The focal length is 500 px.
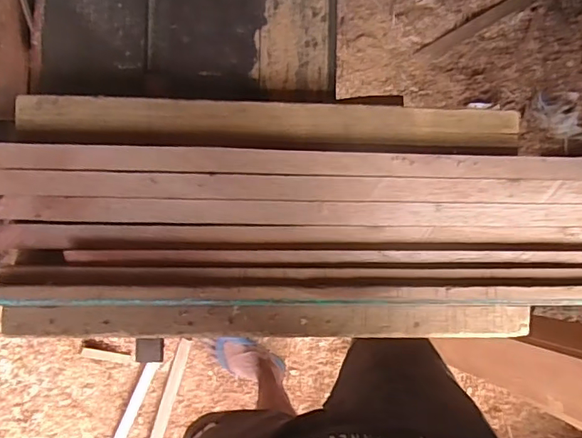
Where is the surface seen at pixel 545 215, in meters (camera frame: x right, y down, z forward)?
(0.273, -0.005, 0.538)

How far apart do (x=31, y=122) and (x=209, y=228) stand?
216 mm

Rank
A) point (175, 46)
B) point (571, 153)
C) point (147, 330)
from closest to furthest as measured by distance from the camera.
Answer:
point (147, 330)
point (175, 46)
point (571, 153)

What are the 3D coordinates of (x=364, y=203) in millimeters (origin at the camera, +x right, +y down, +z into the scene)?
(76, -16, 518)

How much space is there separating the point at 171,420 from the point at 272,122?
98.0 centimetres

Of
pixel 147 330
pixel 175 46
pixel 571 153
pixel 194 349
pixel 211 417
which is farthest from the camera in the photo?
pixel 571 153

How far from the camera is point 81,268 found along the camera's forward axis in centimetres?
48.6

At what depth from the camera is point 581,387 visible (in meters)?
0.892

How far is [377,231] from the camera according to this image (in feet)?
1.708

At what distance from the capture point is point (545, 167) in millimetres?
538

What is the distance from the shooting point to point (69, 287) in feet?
1.590

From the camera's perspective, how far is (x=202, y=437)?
0.773 metres

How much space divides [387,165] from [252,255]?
0.169 meters

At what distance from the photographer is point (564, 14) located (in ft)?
4.476

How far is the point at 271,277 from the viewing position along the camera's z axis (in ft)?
1.620

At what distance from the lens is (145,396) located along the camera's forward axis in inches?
48.82

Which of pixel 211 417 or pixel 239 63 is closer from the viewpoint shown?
pixel 239 63

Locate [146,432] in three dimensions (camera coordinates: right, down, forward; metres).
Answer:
(-0.362, 0.531, 1.265)

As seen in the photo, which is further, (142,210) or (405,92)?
(405,92)

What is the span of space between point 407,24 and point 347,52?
189 millimetres

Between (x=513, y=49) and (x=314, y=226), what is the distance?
1.095m

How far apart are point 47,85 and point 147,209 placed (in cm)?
18.6

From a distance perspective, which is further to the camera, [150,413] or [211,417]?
[150,413]
